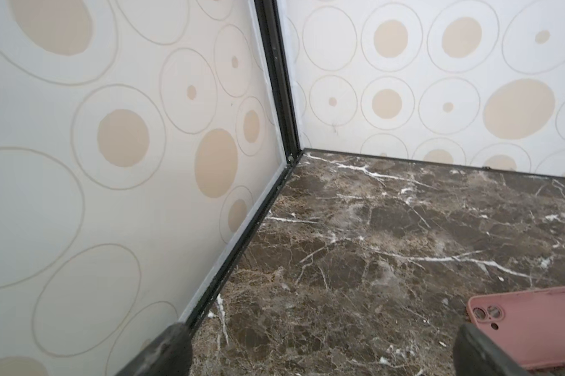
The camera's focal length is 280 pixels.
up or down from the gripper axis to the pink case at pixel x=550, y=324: Down.
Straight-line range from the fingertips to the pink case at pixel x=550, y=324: 14.2 inches.
